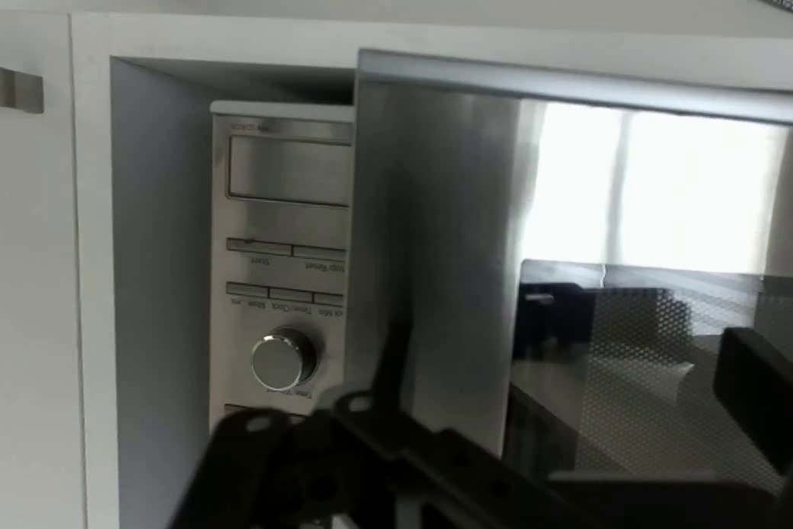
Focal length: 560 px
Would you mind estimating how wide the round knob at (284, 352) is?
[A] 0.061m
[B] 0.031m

B

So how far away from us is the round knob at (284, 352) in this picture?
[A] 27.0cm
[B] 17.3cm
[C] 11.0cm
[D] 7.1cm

A

